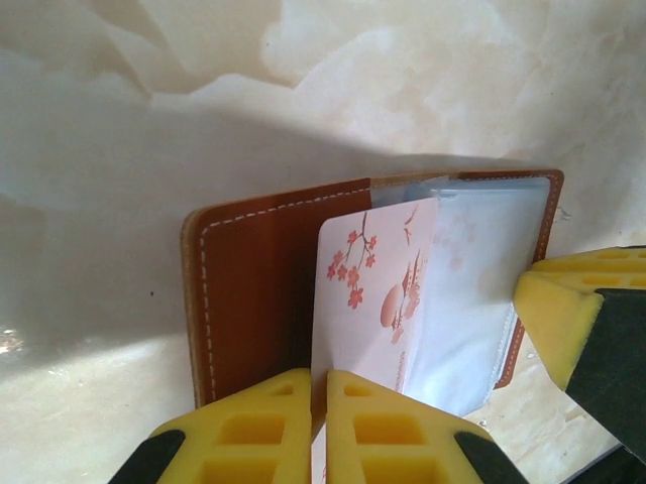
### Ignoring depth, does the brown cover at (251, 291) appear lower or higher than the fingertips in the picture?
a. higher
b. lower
a. higher

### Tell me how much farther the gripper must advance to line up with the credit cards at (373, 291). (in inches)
0.8 inches.

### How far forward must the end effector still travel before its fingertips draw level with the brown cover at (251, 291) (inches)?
0.6 inches.

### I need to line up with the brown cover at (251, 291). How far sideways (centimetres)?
Left 1.7 centimetres.

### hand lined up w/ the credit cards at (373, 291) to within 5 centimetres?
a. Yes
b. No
a. Yes

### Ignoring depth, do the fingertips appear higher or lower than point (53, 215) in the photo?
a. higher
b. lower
b. lower

